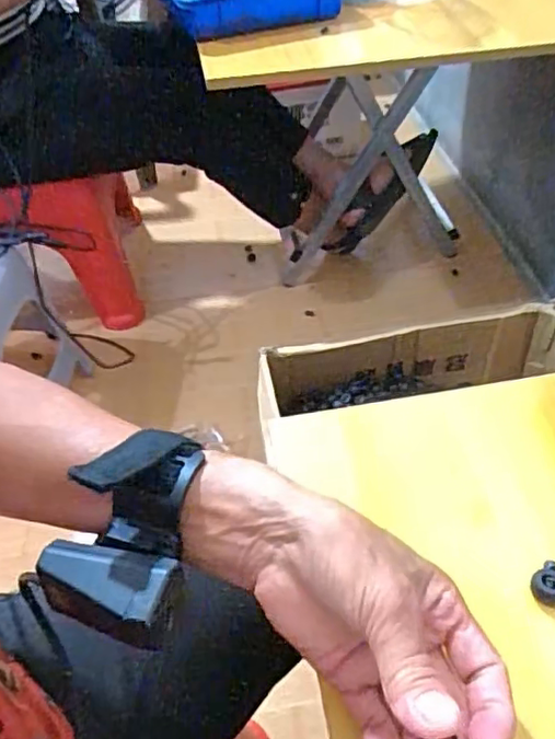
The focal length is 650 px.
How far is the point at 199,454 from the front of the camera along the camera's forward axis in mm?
307

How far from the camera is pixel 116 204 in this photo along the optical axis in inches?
50.43

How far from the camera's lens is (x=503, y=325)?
2.854 feet

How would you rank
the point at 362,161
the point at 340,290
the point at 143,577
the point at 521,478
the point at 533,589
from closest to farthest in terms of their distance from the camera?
the point at 143,577
the point at 533,589
the point at 521,478
the point at 362,161
the point at 340,290

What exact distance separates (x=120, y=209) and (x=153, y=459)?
108.4 centimetres

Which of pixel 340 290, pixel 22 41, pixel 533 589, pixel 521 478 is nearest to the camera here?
pixel 533 589

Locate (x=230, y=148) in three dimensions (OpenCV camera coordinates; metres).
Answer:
(-0.076, -0.358, 1.029)

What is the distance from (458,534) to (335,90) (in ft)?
3.463

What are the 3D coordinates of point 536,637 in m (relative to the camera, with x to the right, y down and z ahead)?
(0.131, 0.135, 0.329)

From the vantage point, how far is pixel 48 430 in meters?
0.314

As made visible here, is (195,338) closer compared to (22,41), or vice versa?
(22,41)

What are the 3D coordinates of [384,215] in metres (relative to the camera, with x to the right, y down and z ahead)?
(0.198, -0.286, 1.177)

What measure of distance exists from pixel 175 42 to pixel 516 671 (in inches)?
31.13

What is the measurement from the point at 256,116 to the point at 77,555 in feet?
2.775

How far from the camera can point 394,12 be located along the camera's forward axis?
880 mm

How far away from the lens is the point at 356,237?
47.20 inches

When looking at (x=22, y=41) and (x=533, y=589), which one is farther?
(x=22, y=41)

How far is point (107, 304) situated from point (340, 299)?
1.382 ft

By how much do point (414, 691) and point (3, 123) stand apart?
879mm

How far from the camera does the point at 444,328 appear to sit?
0.872m

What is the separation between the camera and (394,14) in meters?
0.878

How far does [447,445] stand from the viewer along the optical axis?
1.302 feet
